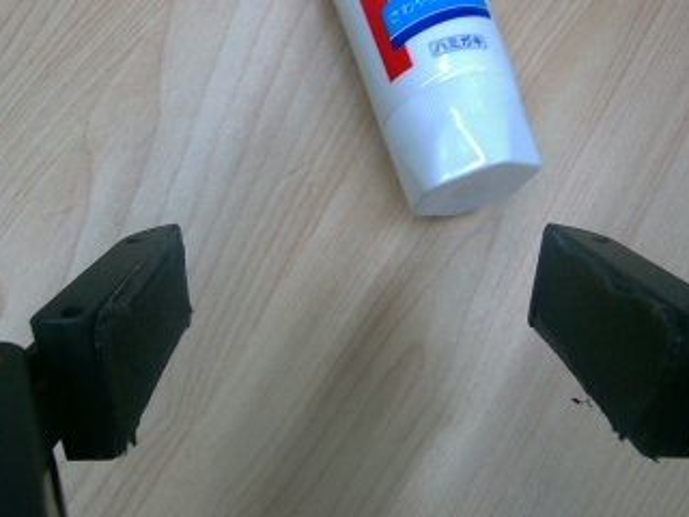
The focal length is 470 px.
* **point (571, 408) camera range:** 15.0 centimeters
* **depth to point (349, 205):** 15.4 centimeters
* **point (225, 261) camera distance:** 15.0 centimeters
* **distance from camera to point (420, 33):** 12.3 centimeters
